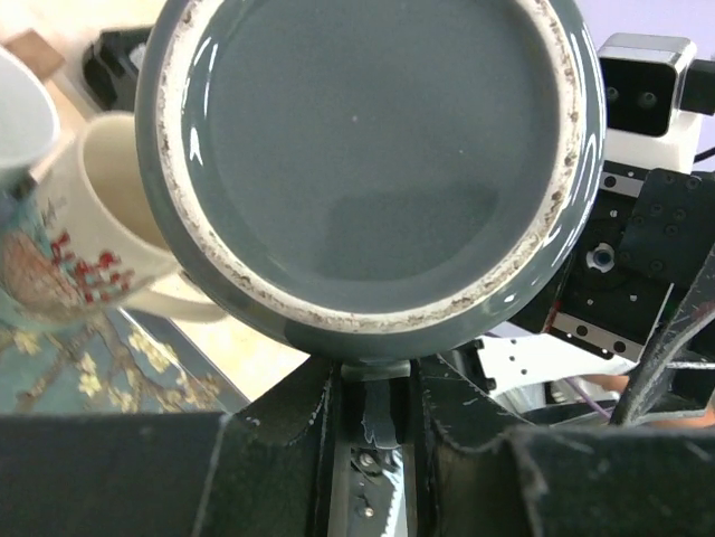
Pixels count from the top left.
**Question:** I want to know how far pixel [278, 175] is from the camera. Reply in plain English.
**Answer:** Somewhere near 10.1 centimeters.

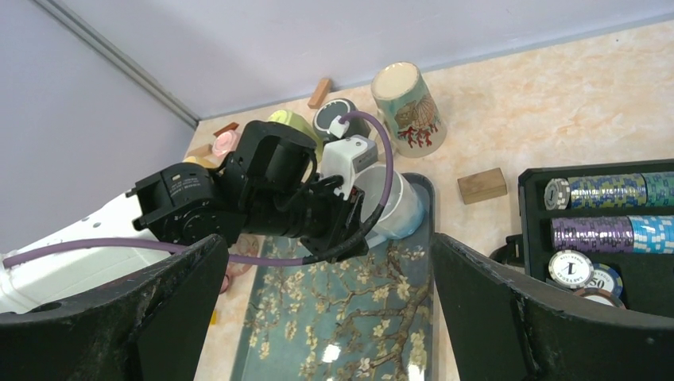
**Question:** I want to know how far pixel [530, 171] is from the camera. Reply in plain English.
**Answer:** Somewhere near 43.0 centimeters.

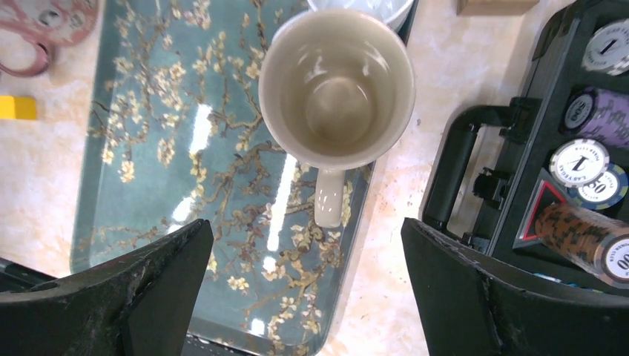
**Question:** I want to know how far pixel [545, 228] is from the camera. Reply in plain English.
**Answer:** Somewhere near 25.2 centimeters.

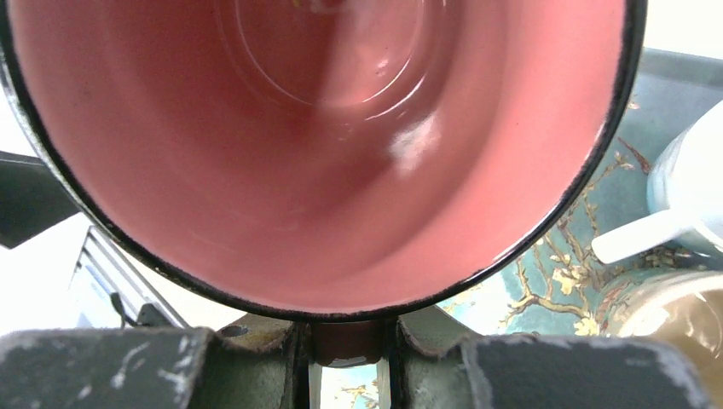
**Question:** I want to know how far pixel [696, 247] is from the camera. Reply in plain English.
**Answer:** Somewhere near 22.7 centimeters.

